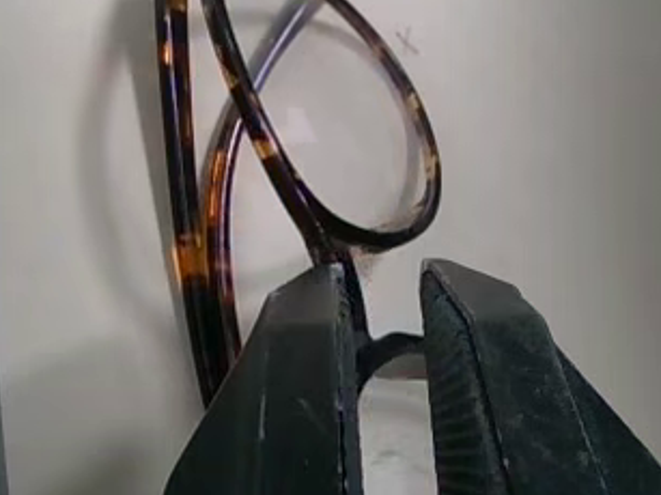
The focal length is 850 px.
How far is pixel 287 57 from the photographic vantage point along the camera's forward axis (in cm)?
14.5

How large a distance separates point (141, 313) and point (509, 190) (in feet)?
0.223

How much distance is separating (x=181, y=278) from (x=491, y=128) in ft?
0.208

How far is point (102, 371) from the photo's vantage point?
12.3 centimetres

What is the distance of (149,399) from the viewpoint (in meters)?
0.124

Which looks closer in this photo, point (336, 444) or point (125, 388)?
point (336, 444)

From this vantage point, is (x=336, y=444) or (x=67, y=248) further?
(x=67, y=248)

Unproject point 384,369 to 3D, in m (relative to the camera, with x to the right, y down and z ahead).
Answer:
(0.008, 0.019, 0.133)

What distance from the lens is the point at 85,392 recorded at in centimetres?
12.2

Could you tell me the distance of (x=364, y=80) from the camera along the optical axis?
149 mm

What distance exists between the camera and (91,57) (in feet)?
0.439

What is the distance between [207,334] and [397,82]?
0.187 feet

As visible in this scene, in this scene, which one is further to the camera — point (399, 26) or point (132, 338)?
point (399, 26)

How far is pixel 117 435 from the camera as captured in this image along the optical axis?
0.121 m

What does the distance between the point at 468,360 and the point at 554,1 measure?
0.112 m

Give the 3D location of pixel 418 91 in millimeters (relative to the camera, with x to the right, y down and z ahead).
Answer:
(16, -28, 152)

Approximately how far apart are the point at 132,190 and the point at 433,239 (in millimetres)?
51

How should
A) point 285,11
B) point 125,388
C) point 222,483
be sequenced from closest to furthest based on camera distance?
1. point 222,483
2. point 125,388
3. point 285,11

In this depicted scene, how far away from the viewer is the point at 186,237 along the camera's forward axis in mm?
130

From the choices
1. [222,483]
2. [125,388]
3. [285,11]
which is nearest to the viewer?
[222,483]

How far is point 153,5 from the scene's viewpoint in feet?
0.455

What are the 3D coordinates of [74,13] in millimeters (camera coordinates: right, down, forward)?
(-41, -38, 135)

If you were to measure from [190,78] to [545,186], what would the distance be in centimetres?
6.6
